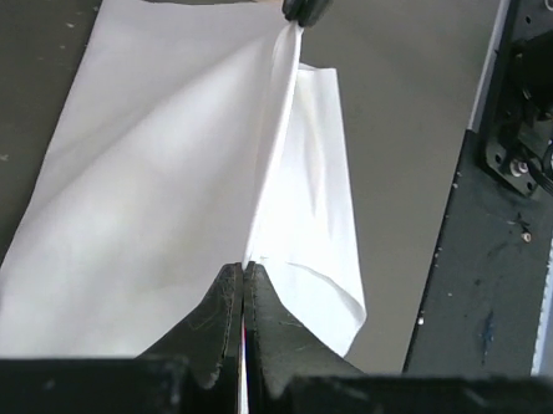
Operator: How much farther from the viewer is the surface at (66, 61) than the surface at (19, 239) in cm? A rough figure will do. Answer in a sentence.
Robot: Behind the surface at (19, 239), at a greater camera distance, sits the surface at (66, 61), by 3 cm.
Operator: How much farther from the viewer is the surface at (458, 90) than the cloth at (173, 163) in cm? A rough figure will do. Answer in a sentence.
Robot: Behind the cloth at (173, 163), at a greater camera distance, sits the surface at (458, 90), by 19 cm.
Operator: How much farther from the viewer is the surface at (348, 50) than the surface at (34, 235) in cm? A rough figure will do. Answer in a sentence.
Robot: Behind the surface at (34, 235), at a greater camera distance, sits the surface at (348, 50), by 14 cm.
Operator: How much farther from the viewer is the surface at (300, 116) than the surface at (59, 321) in cm? A rough figure will do. Answer in a sentence.
Robot: Behind the surface at (59, 321), at a greater camera distance, sits the surface at (300, 116), by 11 cm.
Operator: What is the distance between the cloth at (173, 163) and the surface at (34, 235), measured point to point in cm? A rough figure will do. Answer in a sentence.
Robot: The real-world distance between the cloth at (173, 163) and the surface at (34, 235) is approximately 6 cm.
Operator: Find the distance between the surface at (348, 50) and the surface at (300, 116). I need it in cm. A rough figure will do. Answer in a sentence.
Robot: Between the surface at (348, 50) and the surface at (300, 116), the distance is 6 cm.
Operator: Distance of the surface at (19, 239) relative to the surface at (59, 321) in cm? A rough figure will do. Answer in a sentence.
Robot: The segment joining the surface at (59, 321) and the surface at (19, 239) has a length of 4 cm.
